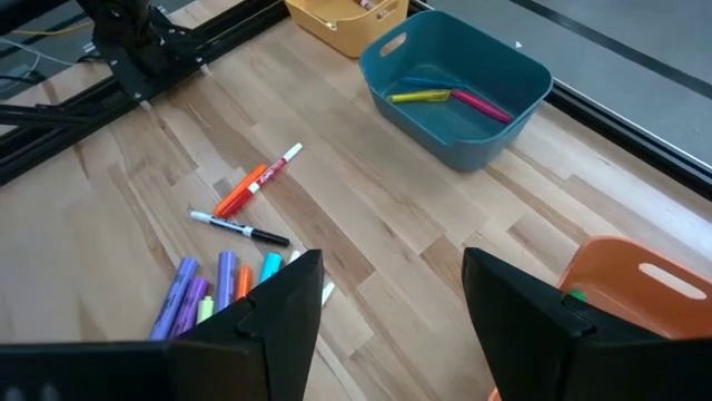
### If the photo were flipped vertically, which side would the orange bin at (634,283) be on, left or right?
right

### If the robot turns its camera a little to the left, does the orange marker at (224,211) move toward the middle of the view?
yes

